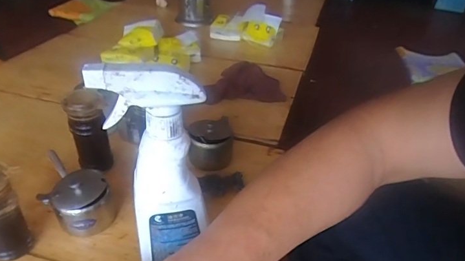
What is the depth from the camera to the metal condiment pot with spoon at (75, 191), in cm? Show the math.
Edge pixels: (37, 194), (108, 227)
Physical span parallel to the image plane ≈ 10.4 cm
Span in pixels = √((108 − 37)² + (227 − 194)²) = 78 px
Focal length ≈ 370 px
Depth = focal length × physical span / span in pixels = 370 × 10.4 / 78 = 49.3 cm
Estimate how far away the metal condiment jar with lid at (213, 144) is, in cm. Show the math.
Edge pixels: (210, 119), (210, 171)
Physical span parallel to the image plane ≈ 8.7 cm
Span in pixels = 171 − 119 = 52 px
Depth = focal length × physical span / span in pixels = 370 × 8.7 / 52 = 61.9 cm
